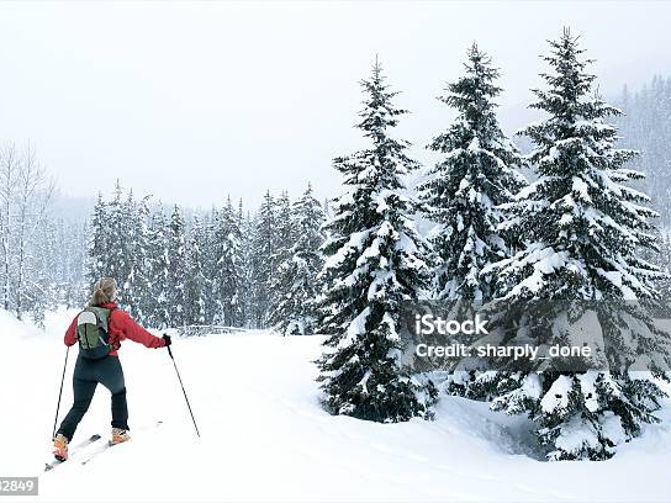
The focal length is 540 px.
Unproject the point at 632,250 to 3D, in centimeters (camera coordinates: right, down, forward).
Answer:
(791, -2, 1458)

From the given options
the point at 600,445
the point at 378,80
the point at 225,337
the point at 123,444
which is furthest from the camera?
the point at 225,337

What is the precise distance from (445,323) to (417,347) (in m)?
1.92

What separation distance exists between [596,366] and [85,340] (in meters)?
11.4

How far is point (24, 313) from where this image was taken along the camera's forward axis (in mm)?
37557

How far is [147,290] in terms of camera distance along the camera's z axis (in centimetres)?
5366

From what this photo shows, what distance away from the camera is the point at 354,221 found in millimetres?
15706

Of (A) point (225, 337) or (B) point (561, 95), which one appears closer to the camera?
(B) point (561, 95)

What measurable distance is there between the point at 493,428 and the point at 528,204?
22.1 feet

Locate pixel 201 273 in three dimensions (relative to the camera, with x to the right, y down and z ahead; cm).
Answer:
(-1331, 215, 5410)

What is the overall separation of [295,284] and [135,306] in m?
23.4

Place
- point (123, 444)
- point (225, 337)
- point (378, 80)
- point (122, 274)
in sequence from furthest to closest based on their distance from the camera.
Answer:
1. point (122, 274)
2. point (225, 337)
3. point (378, 80)
4. point (123, 444)

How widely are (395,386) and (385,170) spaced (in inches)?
237

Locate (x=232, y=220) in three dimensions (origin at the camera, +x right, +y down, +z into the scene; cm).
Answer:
(-1038, -317, 5486)

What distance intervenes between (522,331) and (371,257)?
4.51m

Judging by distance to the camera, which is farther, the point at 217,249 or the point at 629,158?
the point at 217,249

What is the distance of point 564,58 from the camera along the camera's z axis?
1451 cm

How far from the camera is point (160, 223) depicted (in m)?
57.7

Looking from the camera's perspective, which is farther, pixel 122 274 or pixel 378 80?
pixel 122 274

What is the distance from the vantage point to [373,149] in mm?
15724

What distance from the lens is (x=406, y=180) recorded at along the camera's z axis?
1583 centimetres

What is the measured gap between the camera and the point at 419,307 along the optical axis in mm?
15699

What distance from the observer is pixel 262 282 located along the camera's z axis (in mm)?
56715
